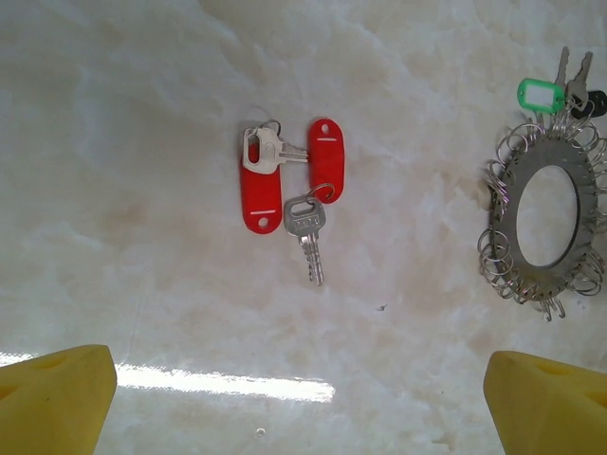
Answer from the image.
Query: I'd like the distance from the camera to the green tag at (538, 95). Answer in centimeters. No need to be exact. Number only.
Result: 29
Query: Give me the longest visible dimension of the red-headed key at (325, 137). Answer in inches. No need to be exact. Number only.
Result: 2
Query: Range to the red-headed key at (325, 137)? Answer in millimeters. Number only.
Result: 214
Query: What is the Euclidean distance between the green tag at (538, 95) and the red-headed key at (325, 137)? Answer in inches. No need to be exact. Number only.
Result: 8
